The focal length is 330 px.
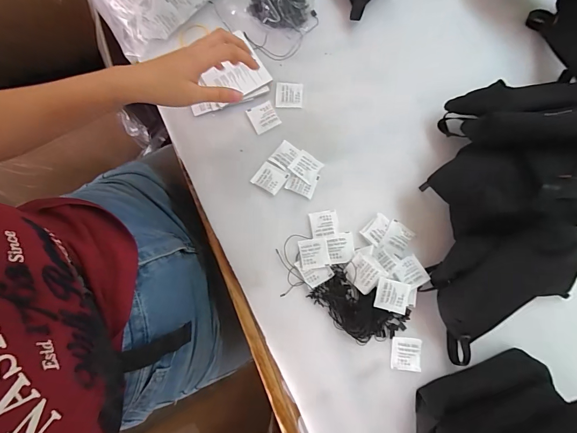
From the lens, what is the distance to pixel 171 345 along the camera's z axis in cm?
37.6

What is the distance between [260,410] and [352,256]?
80.9cm

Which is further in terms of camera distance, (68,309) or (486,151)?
(486,151)

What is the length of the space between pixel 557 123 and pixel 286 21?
39.4 centimetres

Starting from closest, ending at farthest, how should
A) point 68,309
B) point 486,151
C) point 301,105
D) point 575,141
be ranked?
1. point 68,309
2. point 575,141
3. point 486,151
4. point 301,105

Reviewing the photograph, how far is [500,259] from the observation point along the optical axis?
404 mm

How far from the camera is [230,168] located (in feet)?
1.59

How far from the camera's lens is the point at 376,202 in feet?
1.59

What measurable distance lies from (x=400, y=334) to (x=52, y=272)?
40.4 centimetres

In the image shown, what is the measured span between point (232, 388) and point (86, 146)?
829 millimetres

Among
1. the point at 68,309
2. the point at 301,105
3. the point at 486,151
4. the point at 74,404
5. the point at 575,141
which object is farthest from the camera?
the point at 301,105

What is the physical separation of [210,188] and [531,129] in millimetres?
422

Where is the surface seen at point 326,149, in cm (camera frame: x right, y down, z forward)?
(5.7, -9.9, 49.3)

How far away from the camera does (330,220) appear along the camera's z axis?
474 mm

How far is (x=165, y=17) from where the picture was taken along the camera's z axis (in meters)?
0.50

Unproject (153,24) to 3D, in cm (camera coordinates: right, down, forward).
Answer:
(-20.2, -28.7, 50.1)

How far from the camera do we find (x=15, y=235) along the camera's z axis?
26.2 centimetres

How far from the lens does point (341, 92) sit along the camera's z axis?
508 mm

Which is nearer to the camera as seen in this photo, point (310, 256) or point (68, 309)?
point (68, 309)

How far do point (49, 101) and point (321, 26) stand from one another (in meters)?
0.40

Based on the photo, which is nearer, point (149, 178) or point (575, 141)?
point (575, 141)

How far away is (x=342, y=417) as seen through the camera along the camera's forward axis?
0.42 metres

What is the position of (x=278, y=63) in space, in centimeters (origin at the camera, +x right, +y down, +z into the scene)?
(-1.6, -23.8, 52.1)
